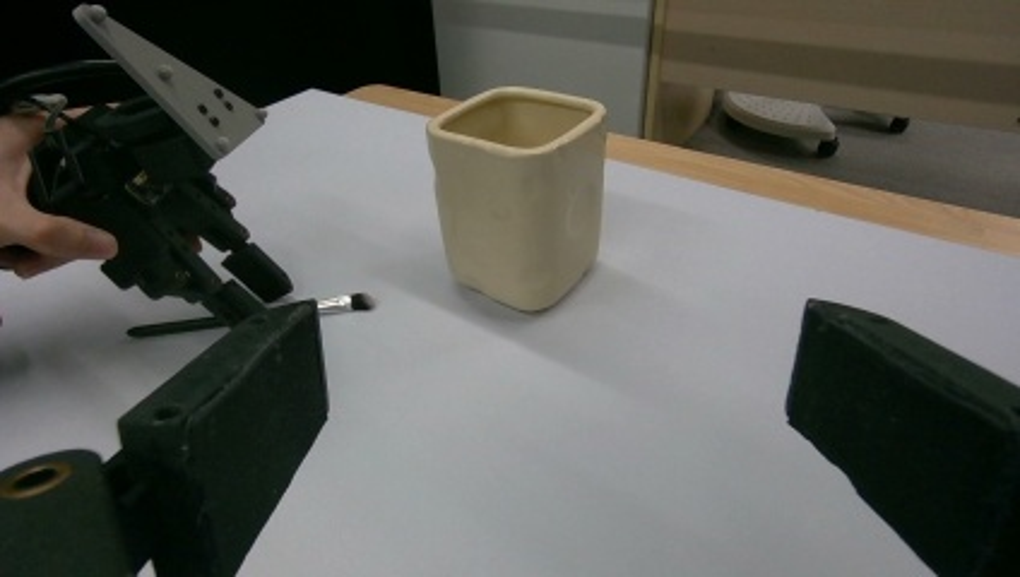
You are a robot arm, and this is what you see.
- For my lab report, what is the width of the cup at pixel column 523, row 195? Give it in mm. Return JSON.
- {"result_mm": 96}
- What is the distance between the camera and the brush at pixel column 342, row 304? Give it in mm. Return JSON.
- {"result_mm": 336}
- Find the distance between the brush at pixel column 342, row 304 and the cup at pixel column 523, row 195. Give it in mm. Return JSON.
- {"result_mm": 149}
